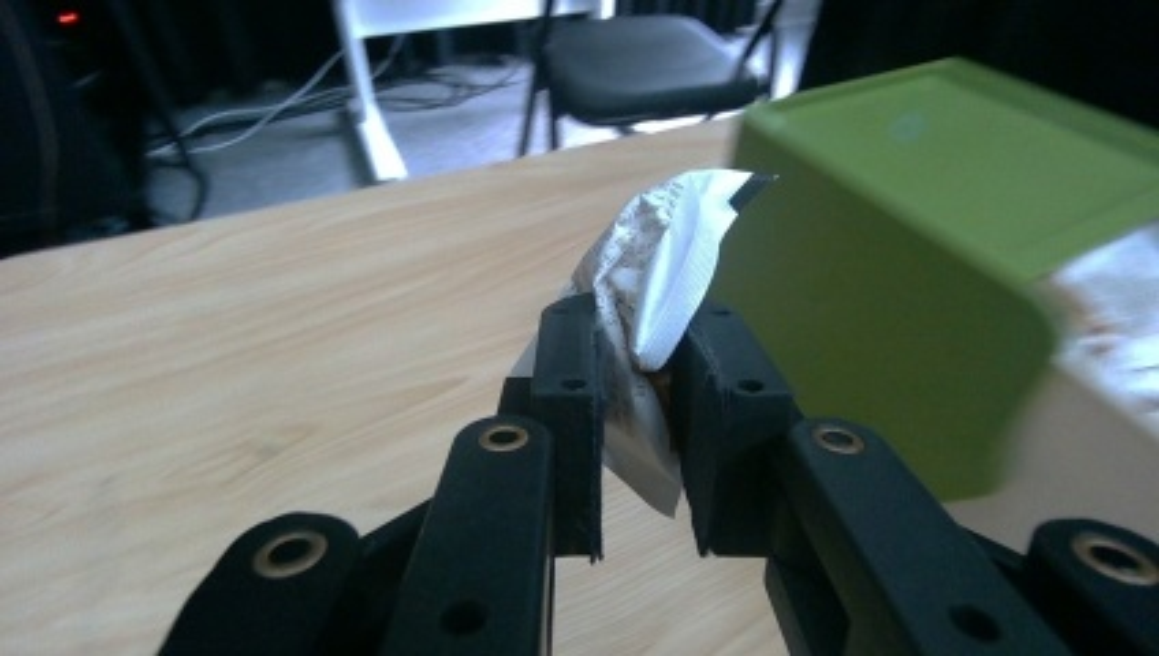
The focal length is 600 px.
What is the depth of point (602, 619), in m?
0.218
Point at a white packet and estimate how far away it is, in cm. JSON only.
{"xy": [646, 266], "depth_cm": 10.1}
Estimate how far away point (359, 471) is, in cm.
25.9
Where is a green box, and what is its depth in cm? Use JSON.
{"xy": [960, 179], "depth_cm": 20.5}
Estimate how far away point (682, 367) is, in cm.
9.4
